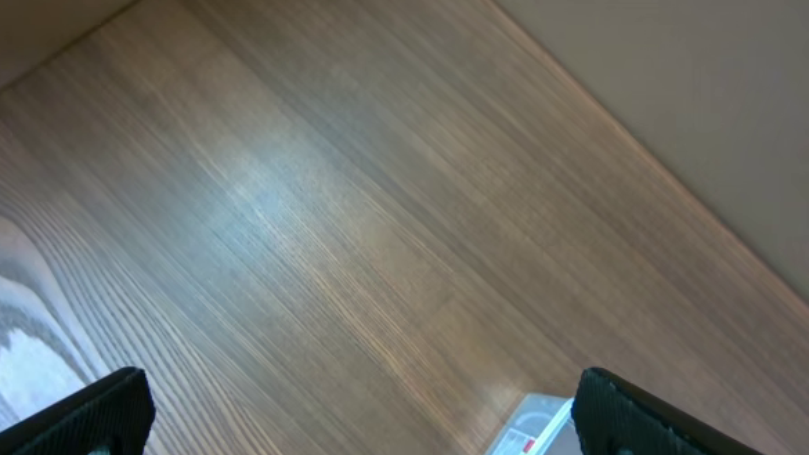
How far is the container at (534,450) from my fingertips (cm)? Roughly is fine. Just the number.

31

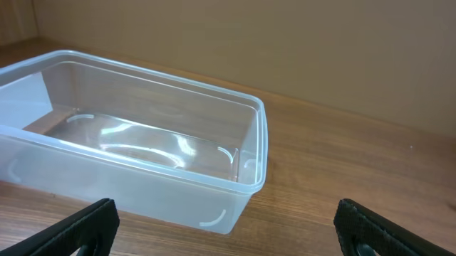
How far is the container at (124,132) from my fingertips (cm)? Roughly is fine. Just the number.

33

